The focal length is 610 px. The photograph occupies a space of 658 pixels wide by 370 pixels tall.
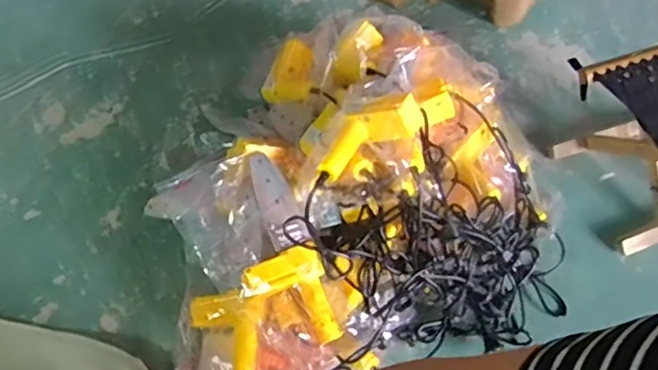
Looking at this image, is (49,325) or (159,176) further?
(159,176)

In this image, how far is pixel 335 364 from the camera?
904 millimetres

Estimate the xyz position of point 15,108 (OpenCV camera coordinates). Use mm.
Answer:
(-622, -152, 1287)

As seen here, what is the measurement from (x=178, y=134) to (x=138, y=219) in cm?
18.6

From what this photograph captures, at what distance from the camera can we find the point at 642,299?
3.286 ft

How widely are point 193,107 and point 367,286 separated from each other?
0.567 metres

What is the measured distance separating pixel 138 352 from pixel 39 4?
91.1cm

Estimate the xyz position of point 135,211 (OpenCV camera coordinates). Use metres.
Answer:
(-0.343, 0.048, 1.131)

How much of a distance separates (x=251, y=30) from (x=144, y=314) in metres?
0.709

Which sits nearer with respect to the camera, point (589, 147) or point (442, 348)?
point (442, 348)

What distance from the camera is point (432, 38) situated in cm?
106.1

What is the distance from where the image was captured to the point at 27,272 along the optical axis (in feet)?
3.541

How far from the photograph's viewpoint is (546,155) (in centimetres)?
115.1

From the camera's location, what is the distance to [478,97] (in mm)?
1039

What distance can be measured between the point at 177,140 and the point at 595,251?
2.607 feet

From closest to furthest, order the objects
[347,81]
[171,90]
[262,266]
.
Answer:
1. [262,266]
2. [347,81]
3. [171,90]

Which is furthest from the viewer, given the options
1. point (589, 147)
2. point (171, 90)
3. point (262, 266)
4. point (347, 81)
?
point (171, 90)

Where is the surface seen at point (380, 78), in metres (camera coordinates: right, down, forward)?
(0.081, -0.165, 0.945)

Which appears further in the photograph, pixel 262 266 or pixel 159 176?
pixel 159 176

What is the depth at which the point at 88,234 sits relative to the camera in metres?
1.118

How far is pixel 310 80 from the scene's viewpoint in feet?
3.487

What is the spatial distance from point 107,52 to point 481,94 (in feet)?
2.668

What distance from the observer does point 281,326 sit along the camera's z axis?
92.2cm
